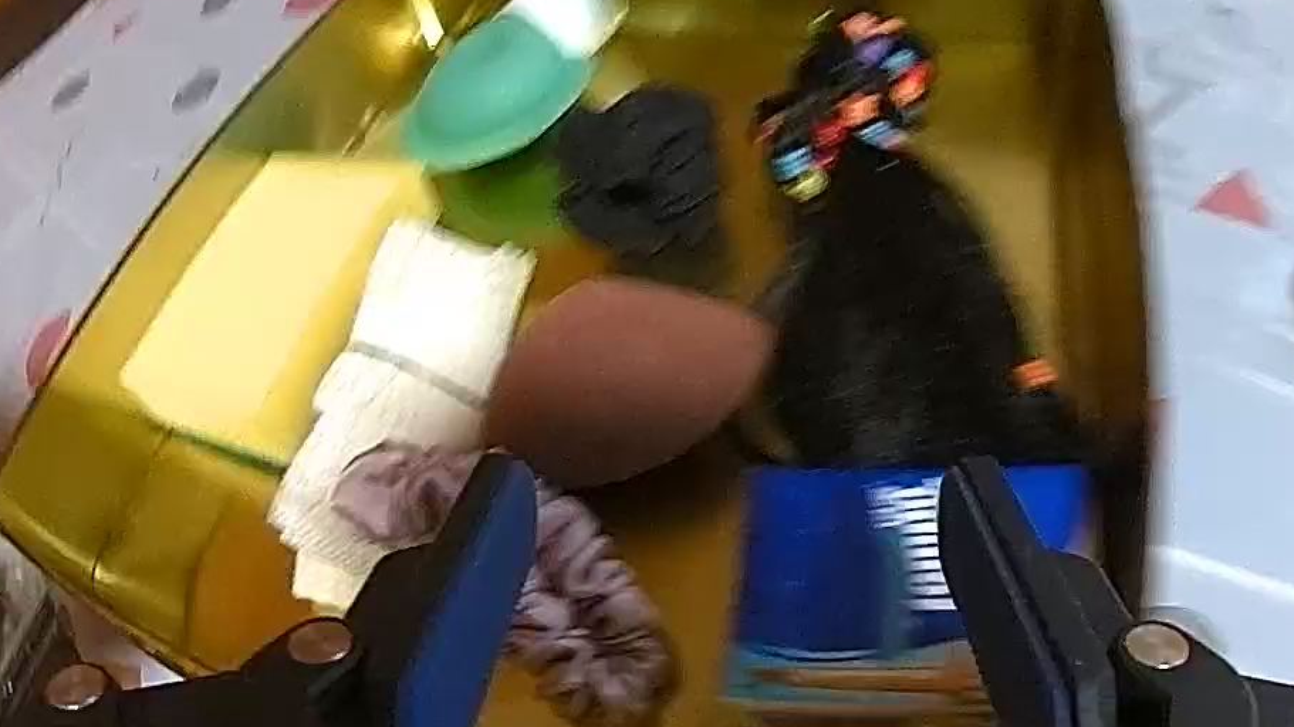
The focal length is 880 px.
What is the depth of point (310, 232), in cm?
24.8
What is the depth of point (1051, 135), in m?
0.276
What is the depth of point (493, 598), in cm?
9.3
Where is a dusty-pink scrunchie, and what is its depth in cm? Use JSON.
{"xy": [585, 631], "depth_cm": 16.7}
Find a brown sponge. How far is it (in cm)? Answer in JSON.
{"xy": [625, 368], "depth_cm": 19.6}
